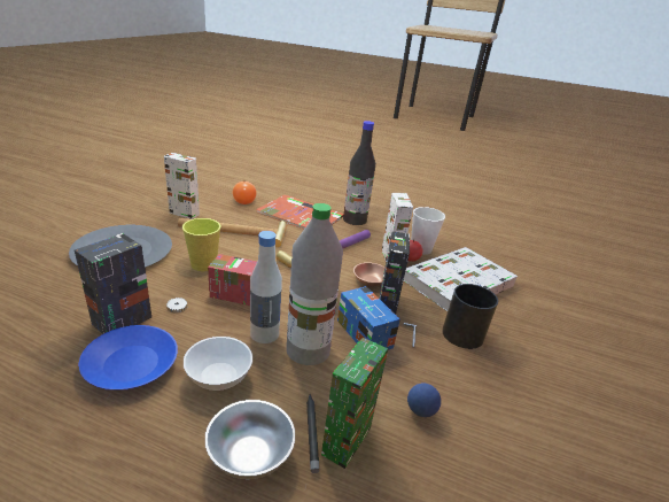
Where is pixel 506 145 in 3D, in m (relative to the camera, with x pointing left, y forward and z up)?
(-0.872, 2.376, 0.534)

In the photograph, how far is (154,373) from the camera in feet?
2.56

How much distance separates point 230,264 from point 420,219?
1.747 feet

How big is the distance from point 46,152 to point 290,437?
157.3 cm

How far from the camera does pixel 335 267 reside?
0.76 meters

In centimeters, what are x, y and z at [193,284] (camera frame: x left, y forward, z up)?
(33.3, 104.5, -7.9)

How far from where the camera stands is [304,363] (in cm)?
85.4

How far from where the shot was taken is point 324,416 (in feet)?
2.48

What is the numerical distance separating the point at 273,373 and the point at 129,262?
1.122 ft

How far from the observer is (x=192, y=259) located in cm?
108.0

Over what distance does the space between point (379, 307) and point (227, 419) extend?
37.1cm

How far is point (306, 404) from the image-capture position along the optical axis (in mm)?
762

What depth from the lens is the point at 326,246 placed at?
2.442 ft

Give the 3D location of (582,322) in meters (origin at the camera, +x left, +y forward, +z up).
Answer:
(-0.579, 1.080, -0.168)

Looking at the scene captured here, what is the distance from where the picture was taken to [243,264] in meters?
0.99

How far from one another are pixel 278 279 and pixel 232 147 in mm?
1241

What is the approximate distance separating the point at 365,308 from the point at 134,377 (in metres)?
0.45

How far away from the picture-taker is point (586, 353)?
981mm
